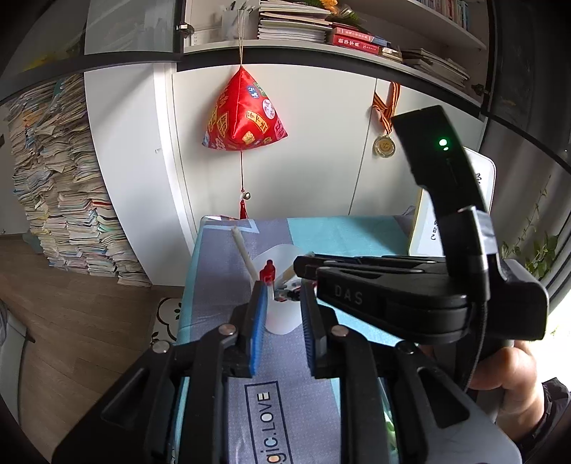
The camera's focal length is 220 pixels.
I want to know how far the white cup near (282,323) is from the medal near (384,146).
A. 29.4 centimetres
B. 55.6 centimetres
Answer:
B
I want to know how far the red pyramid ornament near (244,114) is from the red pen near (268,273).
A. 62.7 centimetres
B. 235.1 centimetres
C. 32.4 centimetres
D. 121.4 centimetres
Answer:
C
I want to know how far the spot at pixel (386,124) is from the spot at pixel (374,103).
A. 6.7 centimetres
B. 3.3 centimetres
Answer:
A
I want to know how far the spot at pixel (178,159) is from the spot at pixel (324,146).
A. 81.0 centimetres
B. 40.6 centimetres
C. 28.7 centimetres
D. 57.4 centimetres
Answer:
B
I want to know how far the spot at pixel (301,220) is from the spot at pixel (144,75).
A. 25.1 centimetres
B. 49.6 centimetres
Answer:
B
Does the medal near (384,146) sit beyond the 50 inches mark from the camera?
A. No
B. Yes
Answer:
A
